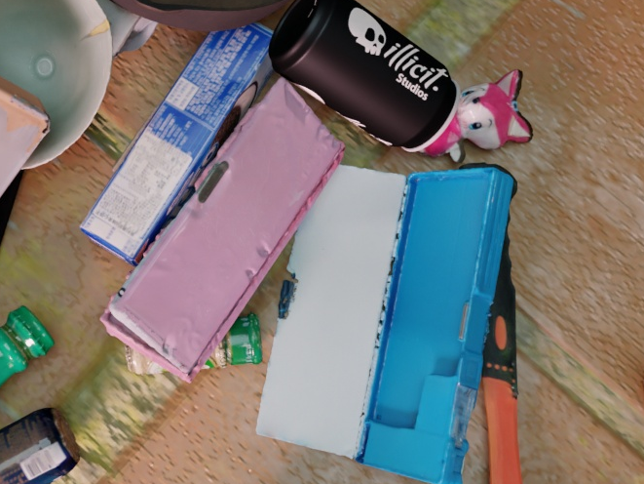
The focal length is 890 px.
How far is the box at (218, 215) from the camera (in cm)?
69.1
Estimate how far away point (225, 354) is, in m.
0.70
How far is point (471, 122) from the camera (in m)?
0.73
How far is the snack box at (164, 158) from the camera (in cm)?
75.0
